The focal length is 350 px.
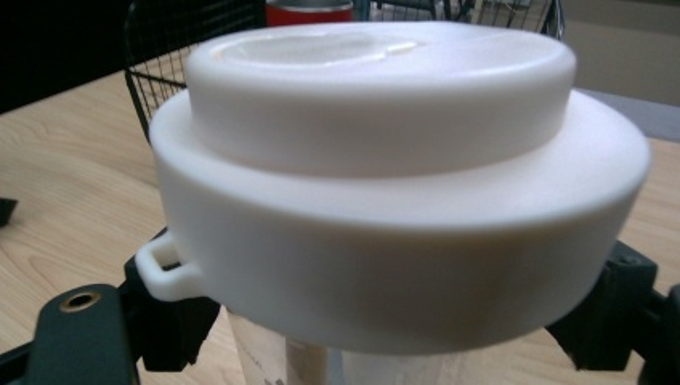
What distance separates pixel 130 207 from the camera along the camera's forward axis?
315mm

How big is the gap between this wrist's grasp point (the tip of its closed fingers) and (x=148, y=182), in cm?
30.4

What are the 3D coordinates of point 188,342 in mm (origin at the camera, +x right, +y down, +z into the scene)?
(-31, 31, 72)

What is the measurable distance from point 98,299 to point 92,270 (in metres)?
0.25

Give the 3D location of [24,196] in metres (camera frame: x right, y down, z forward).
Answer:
(-0.293, 0.004, 0.322)

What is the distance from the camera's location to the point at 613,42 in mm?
1289

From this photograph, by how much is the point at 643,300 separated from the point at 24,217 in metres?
0.41

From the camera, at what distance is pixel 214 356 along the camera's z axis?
21.5cm

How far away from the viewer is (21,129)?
413 mm

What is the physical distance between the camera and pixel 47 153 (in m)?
0.38

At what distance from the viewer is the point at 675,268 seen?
0.924ft

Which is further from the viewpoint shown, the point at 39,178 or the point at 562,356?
the point at 39,178

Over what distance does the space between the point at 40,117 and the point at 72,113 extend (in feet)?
0.11

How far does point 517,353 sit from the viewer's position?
0.22m

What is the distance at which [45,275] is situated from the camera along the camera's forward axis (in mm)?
257

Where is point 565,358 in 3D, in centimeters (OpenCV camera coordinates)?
(14.5, 10.7, 22.2)

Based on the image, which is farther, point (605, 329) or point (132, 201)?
point (132, 201)

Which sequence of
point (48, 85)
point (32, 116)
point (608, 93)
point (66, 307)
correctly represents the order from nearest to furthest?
point (66, 307) → point (32, 116) → point (48, 85) → point (608, 93)

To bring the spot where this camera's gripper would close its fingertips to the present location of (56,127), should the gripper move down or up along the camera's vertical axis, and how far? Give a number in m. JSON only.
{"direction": "up", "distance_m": 0.085}

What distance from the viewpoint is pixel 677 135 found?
1740 mm

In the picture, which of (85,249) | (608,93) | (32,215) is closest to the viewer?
(85,249)

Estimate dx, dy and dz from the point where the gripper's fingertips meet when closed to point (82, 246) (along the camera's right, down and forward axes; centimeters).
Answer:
(-21.6, 3.7, 16.7)

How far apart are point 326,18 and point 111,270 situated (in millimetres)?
270

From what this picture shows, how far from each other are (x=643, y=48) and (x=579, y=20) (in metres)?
0.25

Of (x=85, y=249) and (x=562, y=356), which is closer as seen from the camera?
(x=562, y=356)

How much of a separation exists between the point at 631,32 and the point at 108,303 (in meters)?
1.73

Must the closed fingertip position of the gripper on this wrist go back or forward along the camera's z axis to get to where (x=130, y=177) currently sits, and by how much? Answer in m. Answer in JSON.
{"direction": "forward", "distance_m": 0.236}
